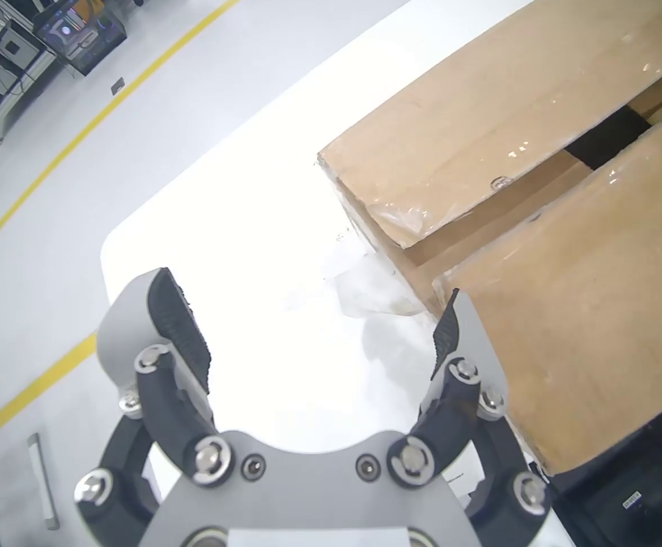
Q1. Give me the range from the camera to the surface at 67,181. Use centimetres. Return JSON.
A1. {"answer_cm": 155.1}

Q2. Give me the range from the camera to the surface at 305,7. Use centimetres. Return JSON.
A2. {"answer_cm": 134.1}

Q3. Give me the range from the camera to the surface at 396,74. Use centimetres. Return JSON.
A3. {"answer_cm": 39.5}

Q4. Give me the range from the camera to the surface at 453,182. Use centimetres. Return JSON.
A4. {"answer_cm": 17.2}

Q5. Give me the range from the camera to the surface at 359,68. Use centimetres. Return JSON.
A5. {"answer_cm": 41.4}

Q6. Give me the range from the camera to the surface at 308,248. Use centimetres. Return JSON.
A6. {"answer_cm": 37.1}

